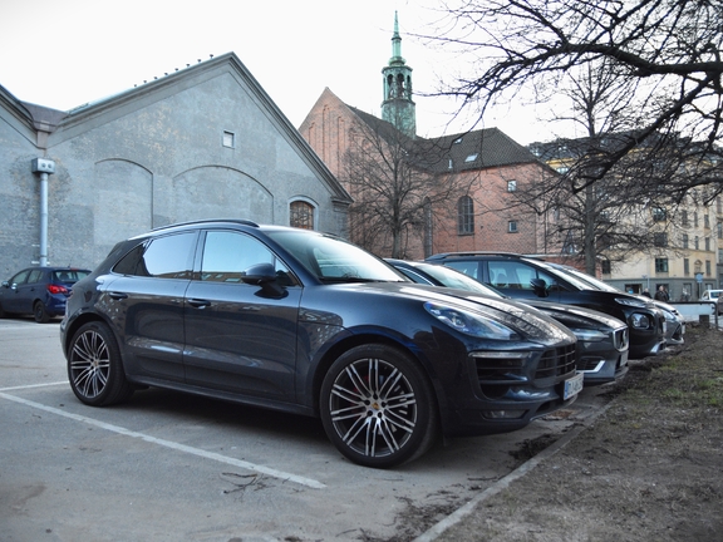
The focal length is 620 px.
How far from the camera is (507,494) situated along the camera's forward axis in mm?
3447

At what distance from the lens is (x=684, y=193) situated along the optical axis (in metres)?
11.0

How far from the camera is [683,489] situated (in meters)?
3.69

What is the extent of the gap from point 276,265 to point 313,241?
0.56m

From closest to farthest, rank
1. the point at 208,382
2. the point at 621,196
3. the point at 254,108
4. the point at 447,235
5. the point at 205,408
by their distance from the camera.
the point at 208,382 → the point at 205,408 → the point at 621,196 → the point at 254,108 → the point at 447,235

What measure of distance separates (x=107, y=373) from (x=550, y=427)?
4.03 meters

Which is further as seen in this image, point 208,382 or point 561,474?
point 208,382

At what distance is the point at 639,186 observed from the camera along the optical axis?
32.0ft

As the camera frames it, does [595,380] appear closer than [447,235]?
Yes

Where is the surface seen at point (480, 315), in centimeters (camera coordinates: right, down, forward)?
(79, 30, 414)

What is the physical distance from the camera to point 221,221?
5.33 meters

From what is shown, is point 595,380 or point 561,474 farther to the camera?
point 595,380

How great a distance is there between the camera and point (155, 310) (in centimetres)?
526

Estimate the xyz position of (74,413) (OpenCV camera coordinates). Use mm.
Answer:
(-2512, 1248, 5376)

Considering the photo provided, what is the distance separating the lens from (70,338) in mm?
5948

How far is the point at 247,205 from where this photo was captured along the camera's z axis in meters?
28.8

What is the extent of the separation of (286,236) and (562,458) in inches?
105

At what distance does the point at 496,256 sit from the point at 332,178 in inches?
955

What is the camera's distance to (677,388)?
7.30m

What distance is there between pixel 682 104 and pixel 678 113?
28 centimetres

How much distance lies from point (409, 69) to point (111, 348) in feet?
174

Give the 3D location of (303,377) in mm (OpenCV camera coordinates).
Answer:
(-407, 739, 4309)

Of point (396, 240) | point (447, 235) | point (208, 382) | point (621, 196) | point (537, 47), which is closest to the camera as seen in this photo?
point (208, 382)
